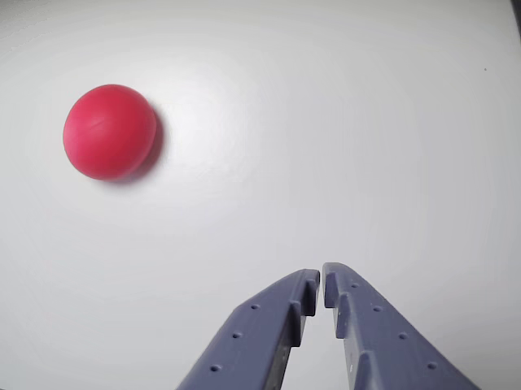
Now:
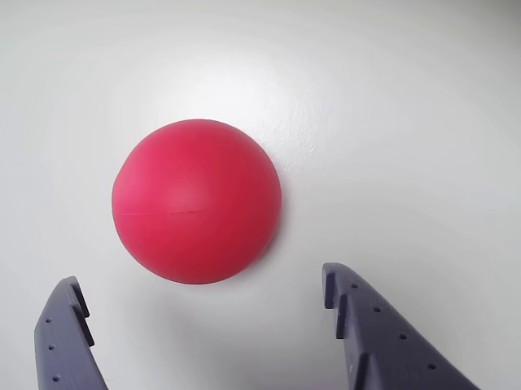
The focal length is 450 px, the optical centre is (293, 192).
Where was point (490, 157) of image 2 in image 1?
[290, 59]
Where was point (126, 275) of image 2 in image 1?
[87, 204]
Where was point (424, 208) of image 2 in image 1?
[250, 104]
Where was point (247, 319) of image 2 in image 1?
[161, 206]
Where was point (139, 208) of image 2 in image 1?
[74, 133]
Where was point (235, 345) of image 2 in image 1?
[158, 227]
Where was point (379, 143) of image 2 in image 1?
[211, 76]
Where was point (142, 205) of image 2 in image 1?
[75, 131]
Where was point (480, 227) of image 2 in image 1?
[296, 104]
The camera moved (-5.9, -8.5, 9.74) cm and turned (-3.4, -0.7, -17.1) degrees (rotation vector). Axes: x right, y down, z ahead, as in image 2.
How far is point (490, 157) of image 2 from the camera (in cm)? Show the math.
Match in image 1: (290, 59)
Lens distortion: too large to triangulate
Depth by eye ≈ 18.4 cm
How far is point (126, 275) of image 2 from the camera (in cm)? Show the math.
Match in image 1: (87, 204)
Lens distortion: too large to triangulate
Depth by eye ≈ 18.0 cm
